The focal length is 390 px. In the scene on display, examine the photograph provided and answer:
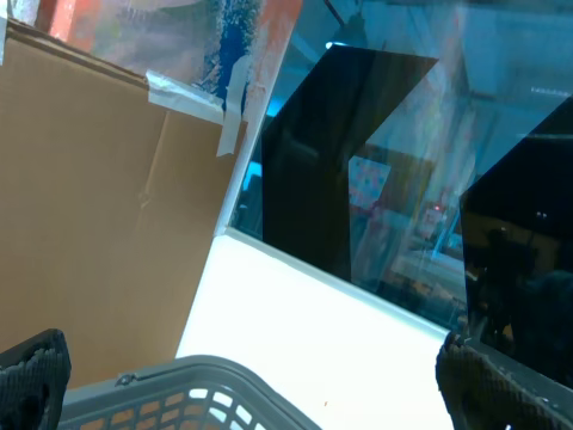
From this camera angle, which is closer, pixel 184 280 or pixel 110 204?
pixel 110 204

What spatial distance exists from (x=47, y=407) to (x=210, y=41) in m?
0.659

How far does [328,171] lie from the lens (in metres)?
0.777

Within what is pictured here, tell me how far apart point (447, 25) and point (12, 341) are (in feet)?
2.775

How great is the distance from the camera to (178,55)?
0.599 metres

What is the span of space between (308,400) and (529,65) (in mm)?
681

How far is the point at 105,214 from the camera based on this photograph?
1.896ft

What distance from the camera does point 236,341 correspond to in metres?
0.822

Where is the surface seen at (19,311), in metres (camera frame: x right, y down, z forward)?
(-0.376, 0.136, 0.511)

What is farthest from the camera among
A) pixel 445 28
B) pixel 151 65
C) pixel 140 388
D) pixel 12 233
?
pixel 445 28

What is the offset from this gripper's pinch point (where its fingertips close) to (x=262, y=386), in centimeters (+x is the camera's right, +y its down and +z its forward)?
(-2.3, 18.7, 40.3)

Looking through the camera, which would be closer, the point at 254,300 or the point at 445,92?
the point at 445,92

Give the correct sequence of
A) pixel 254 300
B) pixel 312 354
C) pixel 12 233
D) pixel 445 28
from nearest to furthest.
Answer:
pixel 12 233 < pixel 445 28 < pixel 312 354 < pixel 254 300

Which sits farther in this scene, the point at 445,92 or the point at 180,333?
the point at 180,333

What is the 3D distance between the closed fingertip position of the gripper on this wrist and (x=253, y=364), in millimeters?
761

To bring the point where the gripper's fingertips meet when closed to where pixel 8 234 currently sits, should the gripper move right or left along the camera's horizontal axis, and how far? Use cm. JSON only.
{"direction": "left", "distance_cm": 34.4}

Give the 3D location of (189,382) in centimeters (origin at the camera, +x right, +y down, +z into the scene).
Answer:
(-12.5, 21.4, 48.4)

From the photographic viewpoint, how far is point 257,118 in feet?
2.716

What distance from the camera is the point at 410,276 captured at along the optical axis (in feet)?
2.312

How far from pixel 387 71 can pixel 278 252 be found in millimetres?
407

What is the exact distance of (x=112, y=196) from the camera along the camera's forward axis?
1.895ft

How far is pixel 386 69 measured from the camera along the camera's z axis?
72.7 cm

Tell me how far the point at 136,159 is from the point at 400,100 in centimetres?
47.0

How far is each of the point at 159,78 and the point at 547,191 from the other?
2.013ft

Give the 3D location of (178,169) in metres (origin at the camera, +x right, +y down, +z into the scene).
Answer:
(-0.194, -0.082, 0.679)

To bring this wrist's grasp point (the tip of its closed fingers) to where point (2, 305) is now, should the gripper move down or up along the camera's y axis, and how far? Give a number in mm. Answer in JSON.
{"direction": "down", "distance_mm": 88}

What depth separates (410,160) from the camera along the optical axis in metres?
0.707
